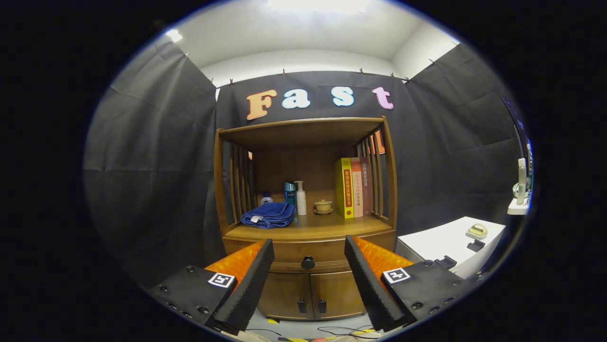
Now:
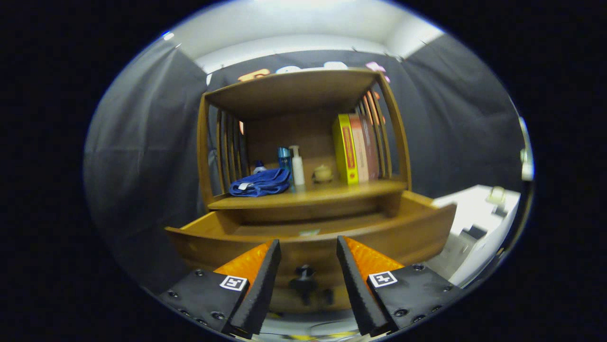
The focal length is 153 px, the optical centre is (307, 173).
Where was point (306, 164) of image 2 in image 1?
[308, 197]
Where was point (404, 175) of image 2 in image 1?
[391, 219]
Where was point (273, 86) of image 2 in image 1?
[283, 130]
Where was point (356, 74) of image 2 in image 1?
[360, 122]
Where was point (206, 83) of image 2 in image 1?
[215, 99]
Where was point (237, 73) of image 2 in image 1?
[246, 91]
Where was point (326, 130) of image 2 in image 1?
[328, 166]
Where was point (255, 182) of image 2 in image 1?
[265, 216]
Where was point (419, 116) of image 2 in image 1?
[419, 144]
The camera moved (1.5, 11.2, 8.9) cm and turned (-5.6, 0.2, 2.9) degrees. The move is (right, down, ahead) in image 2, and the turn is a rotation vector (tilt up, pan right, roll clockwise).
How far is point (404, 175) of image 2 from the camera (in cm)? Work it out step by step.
Same point in image 1: (391, 219)
Lens distortion: too large to triangulate
Depth by eye ~ 37.2 cm
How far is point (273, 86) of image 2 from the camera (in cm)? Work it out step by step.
Same point in image 1: (283, 130)
Lens distortion: too large to triangulate
Depth by eye ~ 43.4 cm
